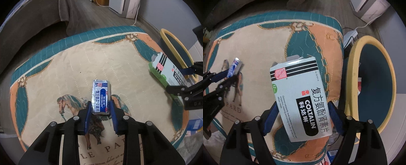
How far is the sachet @ [101, 97] from where the picture was taken? No need to be exact. Spell it out.
One hundred nineteen millimetres
Estimate the distance from the camera to the cushion @ [63, 66]. No need to be exact. Spell it out.
One hundred forty-seven millimetres
From this vantage point, how far off is the spot at pixel [131, 122]? No need to be exact. Spell it out.
Sixty-eight millimetres
closer to camera: the spot at pixel [99, 117] or the spot at pixel [131, 32]?
The spot at pixel [99, 117]
quick check: the spot at pixel [60, 124] or the spot at pixel [131, 64] closer to cam?
The spot at pixel [60, 124]
